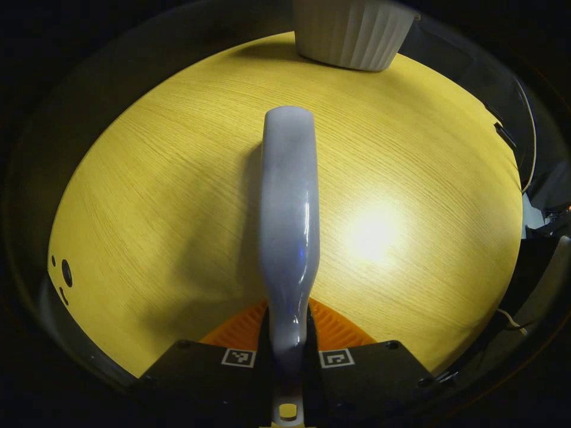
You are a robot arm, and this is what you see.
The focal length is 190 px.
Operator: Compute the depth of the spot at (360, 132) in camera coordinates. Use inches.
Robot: 6.6 in
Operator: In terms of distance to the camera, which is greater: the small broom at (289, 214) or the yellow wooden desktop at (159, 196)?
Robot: the yellow wooden desktop
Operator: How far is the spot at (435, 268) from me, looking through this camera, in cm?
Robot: 13.9 cm
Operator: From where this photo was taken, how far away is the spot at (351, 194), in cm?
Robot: 15.5 cm
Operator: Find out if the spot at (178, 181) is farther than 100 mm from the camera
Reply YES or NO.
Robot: YES
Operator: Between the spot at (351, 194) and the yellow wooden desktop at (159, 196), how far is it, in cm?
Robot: 17.6 cm
